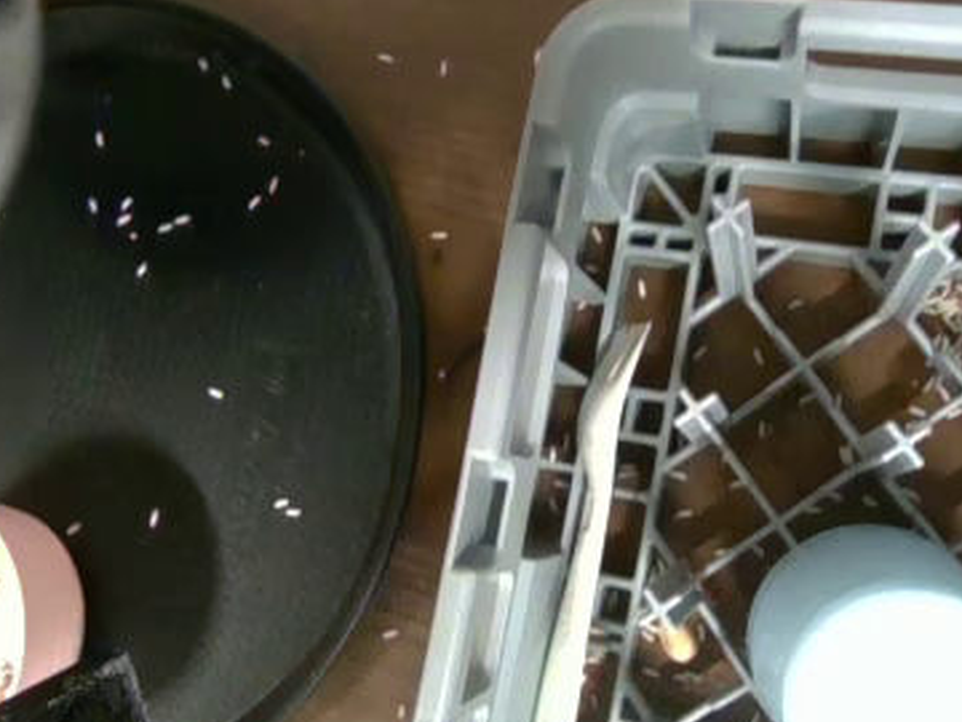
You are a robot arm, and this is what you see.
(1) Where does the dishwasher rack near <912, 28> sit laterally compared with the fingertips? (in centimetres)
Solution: It comes to 9.2 centimetres to the right.
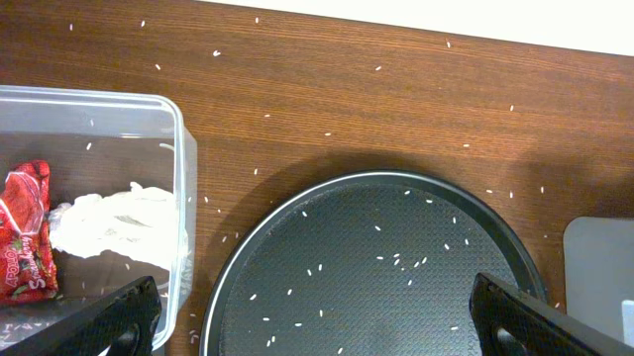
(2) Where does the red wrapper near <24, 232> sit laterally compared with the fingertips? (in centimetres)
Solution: It comes to 27.2 centimetres to the left.
